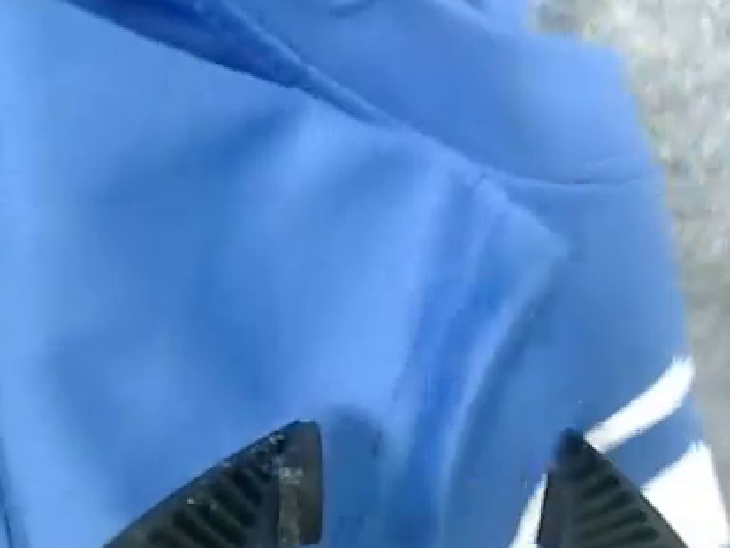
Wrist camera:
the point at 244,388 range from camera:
132 mm
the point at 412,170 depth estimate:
130 mm
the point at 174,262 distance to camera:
127 mm
